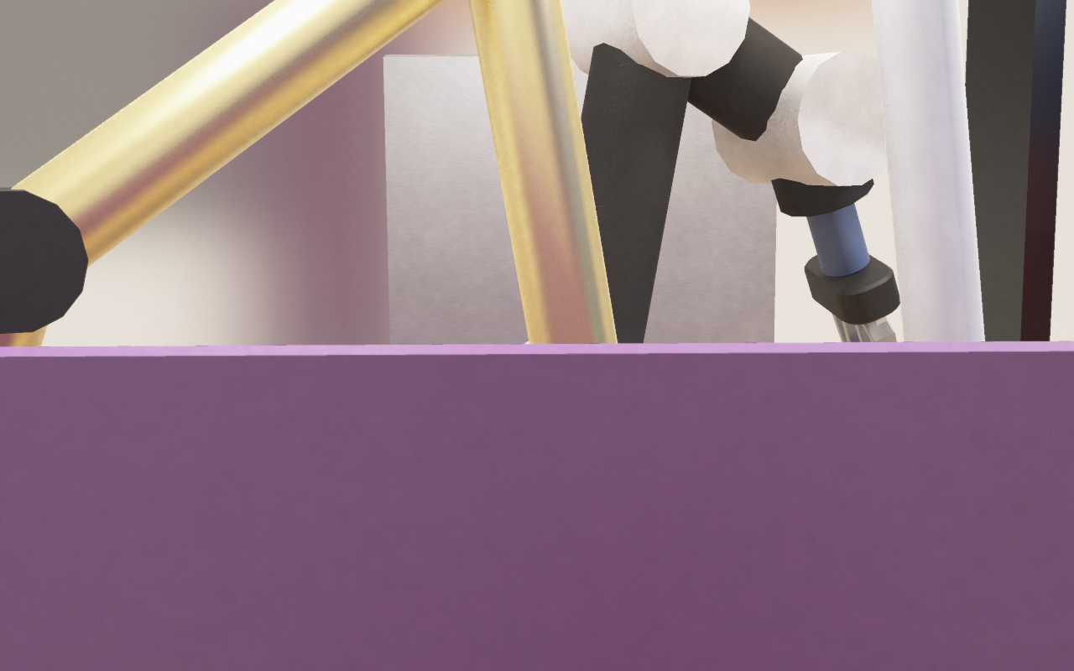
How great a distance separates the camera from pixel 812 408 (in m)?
0.392

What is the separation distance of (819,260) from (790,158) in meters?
0.135

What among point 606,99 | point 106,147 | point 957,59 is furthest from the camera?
point 606,99

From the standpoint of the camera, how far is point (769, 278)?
6.804ft

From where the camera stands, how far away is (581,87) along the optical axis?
2036mm

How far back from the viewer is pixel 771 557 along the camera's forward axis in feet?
1.308

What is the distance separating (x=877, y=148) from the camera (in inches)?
42.17

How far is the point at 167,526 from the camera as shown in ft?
1.313

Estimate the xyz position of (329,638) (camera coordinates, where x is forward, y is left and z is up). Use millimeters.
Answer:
(404, 64, -94)

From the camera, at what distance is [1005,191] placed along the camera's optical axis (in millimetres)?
3767

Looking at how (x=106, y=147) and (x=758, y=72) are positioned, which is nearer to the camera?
(x=106, y=147)

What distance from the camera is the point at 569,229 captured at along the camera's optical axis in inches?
30.36

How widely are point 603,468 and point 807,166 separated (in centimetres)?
70.5

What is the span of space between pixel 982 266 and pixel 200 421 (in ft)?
12.720

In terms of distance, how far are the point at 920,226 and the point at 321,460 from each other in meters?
0.602

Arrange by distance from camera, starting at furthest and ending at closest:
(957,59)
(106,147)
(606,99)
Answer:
(606,99), (957,59), (106,147)

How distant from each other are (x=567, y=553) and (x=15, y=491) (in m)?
0.170

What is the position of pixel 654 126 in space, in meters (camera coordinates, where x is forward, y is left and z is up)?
(1.024, -0.093, 0.164)

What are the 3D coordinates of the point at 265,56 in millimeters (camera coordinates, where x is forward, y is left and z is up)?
(684, 142, 146)

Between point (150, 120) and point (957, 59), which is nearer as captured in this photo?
point (150, 120)

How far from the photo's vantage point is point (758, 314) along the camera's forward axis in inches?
81.98

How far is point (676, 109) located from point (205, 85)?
1.510 feet
